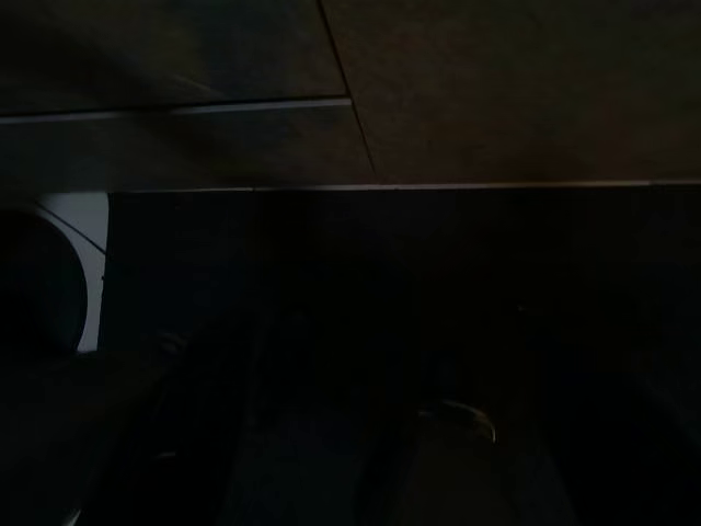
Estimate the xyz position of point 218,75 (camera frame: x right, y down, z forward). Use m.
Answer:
(-0.091, -0.126, 0.309)

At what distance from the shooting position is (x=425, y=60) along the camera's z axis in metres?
0.28

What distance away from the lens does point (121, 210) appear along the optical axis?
0.74m

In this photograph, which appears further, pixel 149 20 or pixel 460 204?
pixel 460 204

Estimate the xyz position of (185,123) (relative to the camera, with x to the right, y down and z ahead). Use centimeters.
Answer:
(-14.5, -11.7, 39.4)

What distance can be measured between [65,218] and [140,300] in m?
0.20

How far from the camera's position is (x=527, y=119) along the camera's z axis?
1.215ft

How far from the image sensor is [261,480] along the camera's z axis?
0.65 metres

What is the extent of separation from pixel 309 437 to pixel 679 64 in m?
0.59

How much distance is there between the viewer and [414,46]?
270 mm

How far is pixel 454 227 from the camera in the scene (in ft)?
2.05

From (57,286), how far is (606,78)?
816mm

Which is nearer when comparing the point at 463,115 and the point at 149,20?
the point at 149,20

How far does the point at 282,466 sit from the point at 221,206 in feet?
1.33

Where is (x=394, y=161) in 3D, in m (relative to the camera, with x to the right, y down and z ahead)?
(0.054, -0.104, 0.495)

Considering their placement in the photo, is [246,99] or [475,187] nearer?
[246,99]

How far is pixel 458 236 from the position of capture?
623mm

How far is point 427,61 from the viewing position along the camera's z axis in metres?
0.29

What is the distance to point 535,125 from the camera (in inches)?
15.08

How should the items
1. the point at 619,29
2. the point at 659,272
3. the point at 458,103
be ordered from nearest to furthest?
the point at 619,29, the point at 458,103, the point at 659,272

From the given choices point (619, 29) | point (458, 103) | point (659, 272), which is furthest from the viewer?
point (659, 272)

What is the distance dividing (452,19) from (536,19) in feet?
0.15

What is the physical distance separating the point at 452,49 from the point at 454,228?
0.37 meters
